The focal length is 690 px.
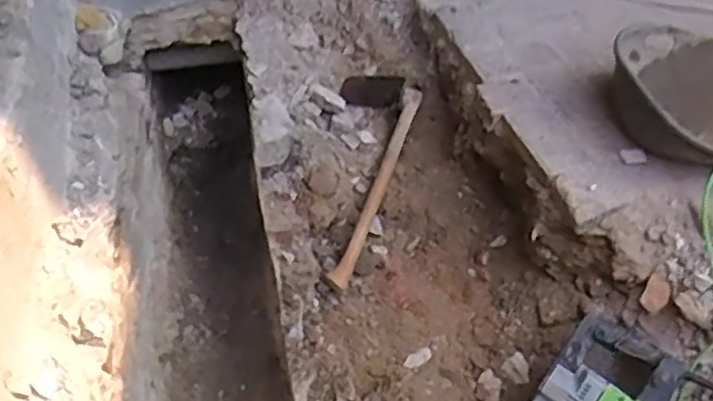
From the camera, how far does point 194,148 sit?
2200 mm

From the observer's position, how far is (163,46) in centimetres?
202.9

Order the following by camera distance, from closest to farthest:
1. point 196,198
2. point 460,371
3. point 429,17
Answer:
point 460,371, point 429,17, point 196,198

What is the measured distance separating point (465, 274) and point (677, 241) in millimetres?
455

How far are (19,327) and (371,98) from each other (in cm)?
99.1

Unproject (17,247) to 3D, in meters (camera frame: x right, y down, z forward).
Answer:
(-0.553, 0.076, 1.143)

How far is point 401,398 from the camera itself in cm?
139.3

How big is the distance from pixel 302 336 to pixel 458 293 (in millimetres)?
361

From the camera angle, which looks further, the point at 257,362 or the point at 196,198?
the point at 196,198

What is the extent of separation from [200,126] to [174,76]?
0.659 ft

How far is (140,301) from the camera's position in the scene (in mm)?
1561

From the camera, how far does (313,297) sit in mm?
1492

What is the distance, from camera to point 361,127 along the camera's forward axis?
1.776 m

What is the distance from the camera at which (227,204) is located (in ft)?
6.686

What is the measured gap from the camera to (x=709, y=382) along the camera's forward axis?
1.250 meters

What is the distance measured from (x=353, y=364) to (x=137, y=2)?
1.172 meters

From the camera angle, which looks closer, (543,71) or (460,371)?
(460,371)

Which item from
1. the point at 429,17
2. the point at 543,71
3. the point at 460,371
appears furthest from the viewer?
the point at 429,17

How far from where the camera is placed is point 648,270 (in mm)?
1342

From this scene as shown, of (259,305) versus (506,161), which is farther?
(259,305)

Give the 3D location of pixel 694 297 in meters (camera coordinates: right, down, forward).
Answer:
(0.627, 0.180, 1.270)

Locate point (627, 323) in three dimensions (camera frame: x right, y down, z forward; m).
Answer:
(0.552, 0.251, 1.401)

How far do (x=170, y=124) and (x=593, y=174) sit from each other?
144.2cm
